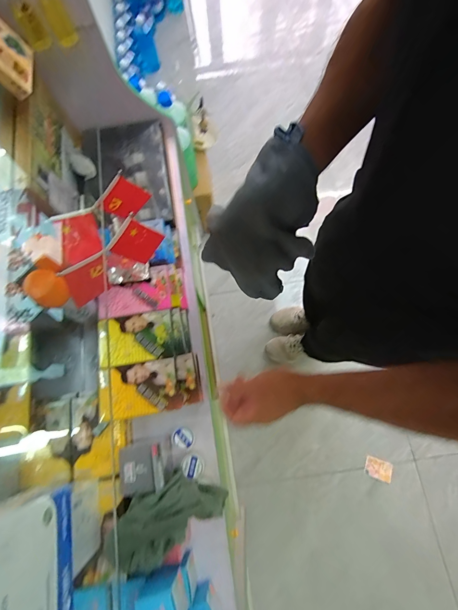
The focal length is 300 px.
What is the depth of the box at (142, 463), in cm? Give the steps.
Endpoints: (145, 438), (145, 494)
Physical size ≈ 11.3 cm
Size in pixels = 494 - 438 = 56 px
Distance from the camera = focal length * physical size / size in pixels = 300 * 11.3 / 56 = 60.5 cm
